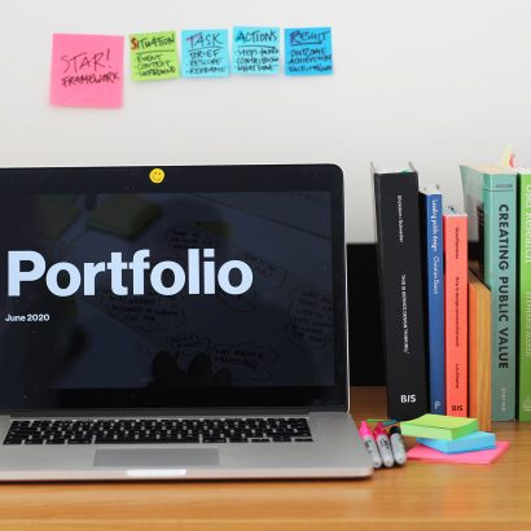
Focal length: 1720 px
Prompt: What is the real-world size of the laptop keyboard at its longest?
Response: 28 centimetres

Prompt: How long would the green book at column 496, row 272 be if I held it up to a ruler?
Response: 24 centimetres

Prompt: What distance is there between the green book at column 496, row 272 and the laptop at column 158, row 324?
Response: 33 centimetres

